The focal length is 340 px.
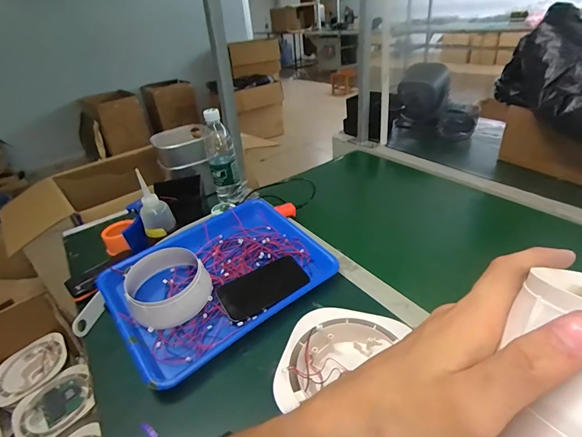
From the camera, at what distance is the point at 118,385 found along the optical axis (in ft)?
1.484

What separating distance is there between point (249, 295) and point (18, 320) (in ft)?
1.772

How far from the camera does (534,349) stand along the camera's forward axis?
0.433ft

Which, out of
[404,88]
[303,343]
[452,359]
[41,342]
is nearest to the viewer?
[452,359]

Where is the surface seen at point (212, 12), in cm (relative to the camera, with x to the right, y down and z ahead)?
(-14.8, -39.1, 65.0)

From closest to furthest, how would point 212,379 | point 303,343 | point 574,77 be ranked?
1. point 303,343
2. point 212,379
3. point 574,77

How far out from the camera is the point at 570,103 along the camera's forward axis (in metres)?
0.619

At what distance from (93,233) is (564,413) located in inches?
33.99

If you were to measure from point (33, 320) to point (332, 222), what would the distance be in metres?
0.795

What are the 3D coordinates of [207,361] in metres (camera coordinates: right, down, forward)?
(-0.110, 0.189, 0.453)

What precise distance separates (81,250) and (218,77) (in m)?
0.483

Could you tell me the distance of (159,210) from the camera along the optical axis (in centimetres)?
67.0

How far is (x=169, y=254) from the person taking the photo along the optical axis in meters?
0.574

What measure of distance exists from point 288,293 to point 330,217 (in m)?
0.572

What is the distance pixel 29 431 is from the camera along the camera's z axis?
1.949ft

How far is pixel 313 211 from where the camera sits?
1.048m

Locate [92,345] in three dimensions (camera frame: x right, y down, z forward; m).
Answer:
(-0.307, 0.195, 0.529)

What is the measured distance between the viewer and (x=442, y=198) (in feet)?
3.521

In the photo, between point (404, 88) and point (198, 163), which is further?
point (404, 88)

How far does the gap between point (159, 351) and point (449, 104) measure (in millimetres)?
1058

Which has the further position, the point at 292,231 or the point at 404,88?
the point at 404,88

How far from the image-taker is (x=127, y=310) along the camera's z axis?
0.527 meters
